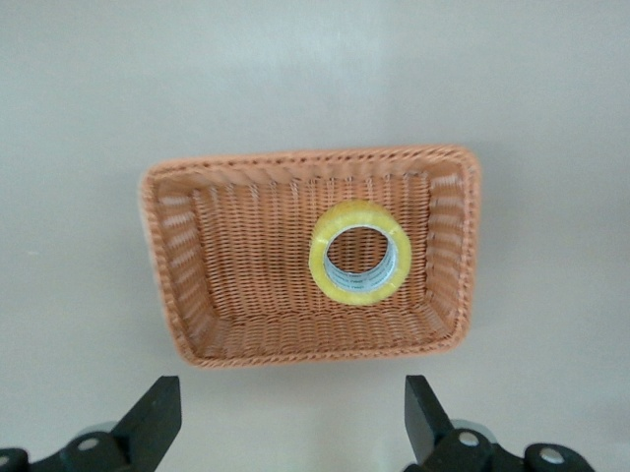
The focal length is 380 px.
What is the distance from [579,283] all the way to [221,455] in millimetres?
558

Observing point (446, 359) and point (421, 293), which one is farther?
point (446, 359)

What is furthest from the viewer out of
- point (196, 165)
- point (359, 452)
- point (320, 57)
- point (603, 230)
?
point (359, 452)

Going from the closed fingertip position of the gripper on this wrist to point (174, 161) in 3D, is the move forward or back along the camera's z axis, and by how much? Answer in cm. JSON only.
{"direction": "forward", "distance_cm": 20.3}

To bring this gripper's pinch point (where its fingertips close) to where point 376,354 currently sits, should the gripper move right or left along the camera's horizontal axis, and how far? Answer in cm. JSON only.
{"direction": "right", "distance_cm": 7.9}

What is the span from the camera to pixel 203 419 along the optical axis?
54.2cm

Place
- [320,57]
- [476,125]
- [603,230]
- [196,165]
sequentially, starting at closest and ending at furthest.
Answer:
1. [196,165]
2. [320,57]
3. [476,125]
4. [603,230]

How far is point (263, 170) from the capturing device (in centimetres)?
38.4

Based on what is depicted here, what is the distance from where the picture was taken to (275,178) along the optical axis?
1.362 ft

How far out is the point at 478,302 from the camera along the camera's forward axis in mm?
499

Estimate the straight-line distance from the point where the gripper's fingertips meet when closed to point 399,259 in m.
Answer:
0.27

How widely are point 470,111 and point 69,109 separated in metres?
0.43

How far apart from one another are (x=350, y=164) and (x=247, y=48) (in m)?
0.16

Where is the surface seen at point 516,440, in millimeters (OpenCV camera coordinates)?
(303, 306, 578)

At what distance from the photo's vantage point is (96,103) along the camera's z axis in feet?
1.32

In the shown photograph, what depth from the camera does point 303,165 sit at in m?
0.38

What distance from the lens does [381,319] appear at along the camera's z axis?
482mm

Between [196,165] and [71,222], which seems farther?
[71,222]

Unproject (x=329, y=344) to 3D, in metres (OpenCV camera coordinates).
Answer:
(0.013, 0.125, 0.455)

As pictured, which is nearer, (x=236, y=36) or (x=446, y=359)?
(x=236, y=36)

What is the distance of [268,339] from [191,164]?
225 mm

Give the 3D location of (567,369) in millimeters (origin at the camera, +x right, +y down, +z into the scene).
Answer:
(355, 184, 538)

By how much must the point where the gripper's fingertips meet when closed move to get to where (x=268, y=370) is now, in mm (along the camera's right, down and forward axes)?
(-58, 115, 355)

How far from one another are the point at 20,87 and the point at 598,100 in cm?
62.3

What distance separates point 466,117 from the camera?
0.42 metres

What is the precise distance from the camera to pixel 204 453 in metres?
0.56

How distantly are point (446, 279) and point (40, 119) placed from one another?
48.4 cm
